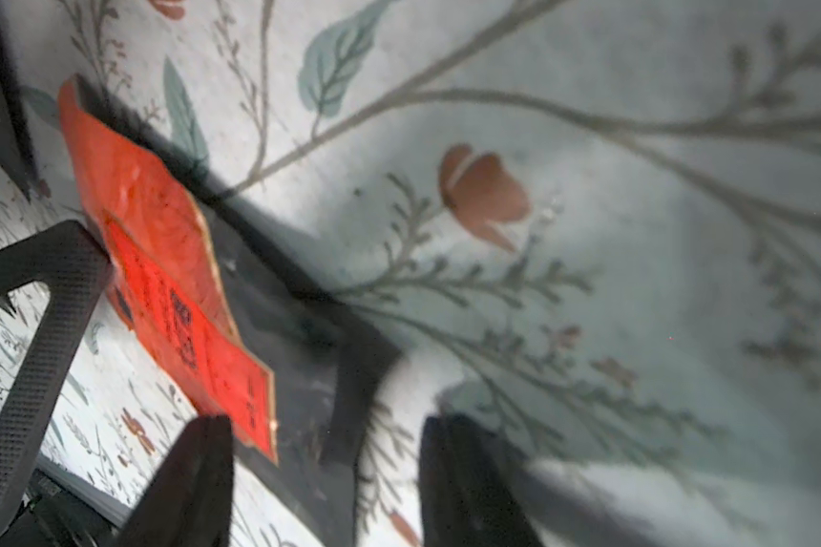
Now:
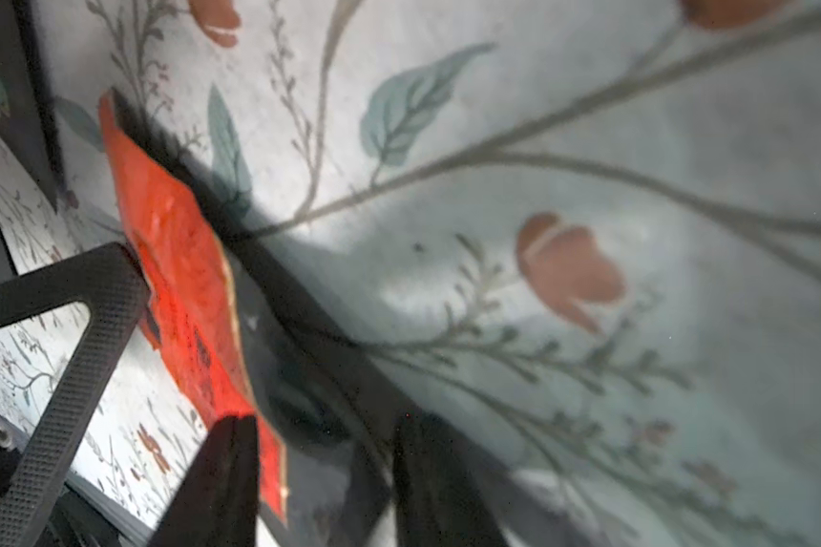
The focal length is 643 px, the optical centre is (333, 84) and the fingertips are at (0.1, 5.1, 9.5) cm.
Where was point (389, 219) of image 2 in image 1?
[331, 168]
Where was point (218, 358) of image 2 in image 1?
[199, 309]
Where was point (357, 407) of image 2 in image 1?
[330, 340]
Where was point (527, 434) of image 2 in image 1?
[463, 357]
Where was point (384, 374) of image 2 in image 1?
[337, 320]
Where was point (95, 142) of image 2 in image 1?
[59, 125]
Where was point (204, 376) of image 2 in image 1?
[184, 337]
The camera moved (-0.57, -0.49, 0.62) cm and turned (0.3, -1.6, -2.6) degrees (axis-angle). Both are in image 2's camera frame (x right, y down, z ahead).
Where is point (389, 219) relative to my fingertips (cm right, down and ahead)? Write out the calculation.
In image 1: (331, 168)
Lens distortion: small
Without the rotation = (331, 168) rotated by (-0.3, 1.6, 2.6) degrees = (345, 172)
Parallax in y = 172 - 219 = -47 px
Pixels from centre = 172 - 84 = 88 px
Depth = (focal length · move down - pixels from centre · move ahead) / parallax = (643 · (-0.49) - 88 · 0.62) / (-47) = (-315.07 - 54.56) / (-47) = -369.63 / (-47) = 7.9 cm
Right of the camera ≈ 0.7 cm
Down from the camera ≈ 1.5 cm
Offset = (right, down, depth) - fingertips = (0.7, 1.5, 7.9) - (0.1, 5.1, 9.5) = (0.6, -3.6, -1.6) cm
Between the fingers? no
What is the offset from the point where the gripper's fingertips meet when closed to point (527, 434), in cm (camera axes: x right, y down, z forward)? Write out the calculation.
In image 1: (463, 357)
Lens distortion: small
Without the rotation = (463, 357) rotated by (-0.3, 1.6, 2.6) degrees = (469, 369)
Parallax in y = 369 - 434 = -65 px
Pixels from centre = 369 - 84 = 285 px
Depth = (focal length · move down - pixels from centre · move ahead) / parallax = (643 · (-0.49) - 285 · 0.62) / (-65) = (-315.07 - 176.7) / (-65) = -491.77 / (-65) = 7.6 cm
Right of the camera ≈ 2.3 cm
Down from the camera ≈ 3.9 cm
Offset = (right, down, depth) - fingertips = (2.3, 3.9, 7.6) - (0.1, 5.1, 9.5) = (2.2, -1.2, -1.9) cm
Between the fingers? no
